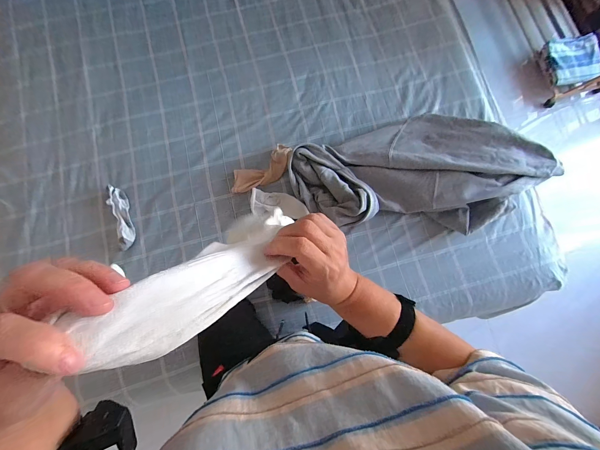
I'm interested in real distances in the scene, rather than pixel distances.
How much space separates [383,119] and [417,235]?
1.381ft

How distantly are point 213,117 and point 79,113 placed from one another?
46.7 centimetres

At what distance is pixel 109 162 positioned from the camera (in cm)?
85.5

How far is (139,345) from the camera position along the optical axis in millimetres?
168

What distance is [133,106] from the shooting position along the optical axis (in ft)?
2.959

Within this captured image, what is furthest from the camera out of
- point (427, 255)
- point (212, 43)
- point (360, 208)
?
point (212, 43)

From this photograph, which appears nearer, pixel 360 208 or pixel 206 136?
pixel 360 208

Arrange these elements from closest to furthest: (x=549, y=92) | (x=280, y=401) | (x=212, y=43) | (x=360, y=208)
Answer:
(x=280, y=401)
(x=360, y=208)
(x=212, y=43)
(x=549, y=92)

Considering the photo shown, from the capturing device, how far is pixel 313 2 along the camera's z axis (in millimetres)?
1018

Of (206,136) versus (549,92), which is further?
(549,92)

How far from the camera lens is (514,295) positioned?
2.622 ft

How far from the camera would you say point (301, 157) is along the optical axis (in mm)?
779

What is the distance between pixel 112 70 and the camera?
0.930 m

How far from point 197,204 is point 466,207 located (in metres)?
0.840

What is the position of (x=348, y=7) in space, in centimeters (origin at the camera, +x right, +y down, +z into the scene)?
(19.2, -86.2, 101.0)

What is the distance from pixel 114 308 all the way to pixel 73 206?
2.978 feet

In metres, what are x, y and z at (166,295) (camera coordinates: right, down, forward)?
(-0.097, 0.051, 0.186)

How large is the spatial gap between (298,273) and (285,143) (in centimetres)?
69.0

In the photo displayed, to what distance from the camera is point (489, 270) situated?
804 mm

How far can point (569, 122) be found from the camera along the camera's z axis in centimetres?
172.2

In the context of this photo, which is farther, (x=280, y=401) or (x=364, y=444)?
(x=280, y=401)

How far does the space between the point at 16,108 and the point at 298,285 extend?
125.0 centimetres

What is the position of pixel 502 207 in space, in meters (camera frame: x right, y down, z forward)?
(0.621, -0.055, 0.784)
